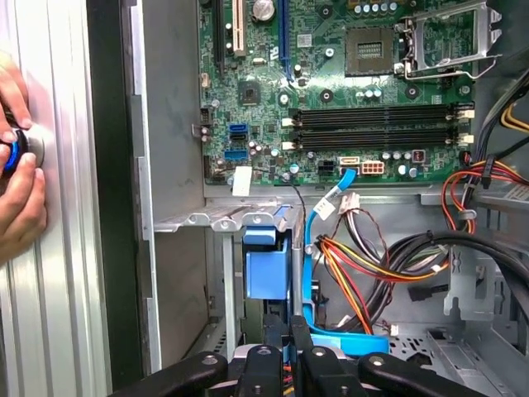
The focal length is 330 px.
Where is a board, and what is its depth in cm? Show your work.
Pixel: (320, 24)
Edges: (201, 92), (472, 92)
Span in pixels = 472 − 201 = 271 px
Real span ≈ 24.5 cm
Distance = focal length × real span / span in pixels = 330 × 24.5 / 271 = 29.8 cm
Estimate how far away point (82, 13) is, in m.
0.34
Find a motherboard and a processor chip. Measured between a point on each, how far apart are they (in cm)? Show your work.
Motherboard: at (312, 94), depth ≈ 30.2 cm
Processor chip: at (369, 45), depth ≈ 29.0 cm
Difference across the image ≈ 6.4 cm
Depth difference = 30.2 − 29.0 = 1.2 cm
Distance = √(difference across the image² + depth difference²) = √(6.4² + 1.2²) = 6.5 cm
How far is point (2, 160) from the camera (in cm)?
32.0
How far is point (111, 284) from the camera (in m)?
0.17
